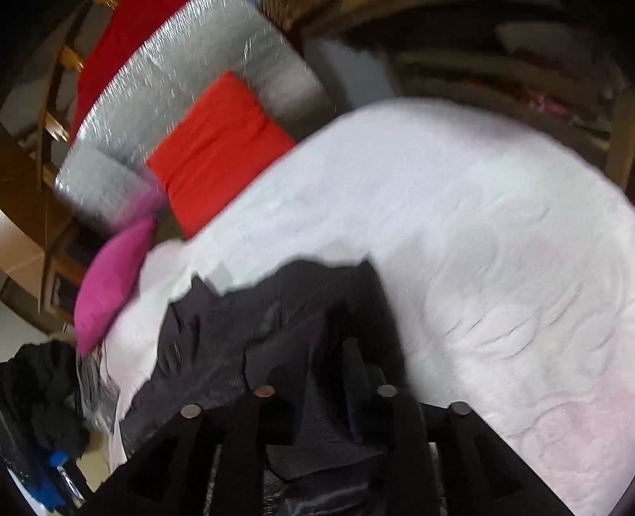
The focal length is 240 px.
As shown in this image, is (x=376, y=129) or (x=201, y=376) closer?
(x=201, y=376)

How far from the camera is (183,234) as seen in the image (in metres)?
0.608

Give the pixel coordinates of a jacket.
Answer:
[317,416]

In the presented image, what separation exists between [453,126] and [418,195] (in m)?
0.143

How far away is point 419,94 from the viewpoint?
1.971ft

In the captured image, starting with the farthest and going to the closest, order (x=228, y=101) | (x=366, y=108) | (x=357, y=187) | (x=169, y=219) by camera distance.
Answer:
(x=169, y=219) → (x=228, y=101) → (x=366, y=108) → (x=357, y=187)

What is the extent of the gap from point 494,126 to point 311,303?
308mm

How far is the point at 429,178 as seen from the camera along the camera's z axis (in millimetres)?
222

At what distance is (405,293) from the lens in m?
0.180

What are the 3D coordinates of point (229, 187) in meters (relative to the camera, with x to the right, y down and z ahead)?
(-0.220, -0.218, 0.521)

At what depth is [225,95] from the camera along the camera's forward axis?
0.481 metres

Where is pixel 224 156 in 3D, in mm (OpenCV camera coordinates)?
(-240, -301, 512)

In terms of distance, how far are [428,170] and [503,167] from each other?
0.279ft

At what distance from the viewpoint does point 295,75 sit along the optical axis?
0.527 meters

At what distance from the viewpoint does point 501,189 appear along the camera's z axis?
16.8cm

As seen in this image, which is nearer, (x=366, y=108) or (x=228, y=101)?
(x=366, y=108)

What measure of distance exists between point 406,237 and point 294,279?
10.4cm

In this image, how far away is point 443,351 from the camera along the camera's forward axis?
0.145 meters
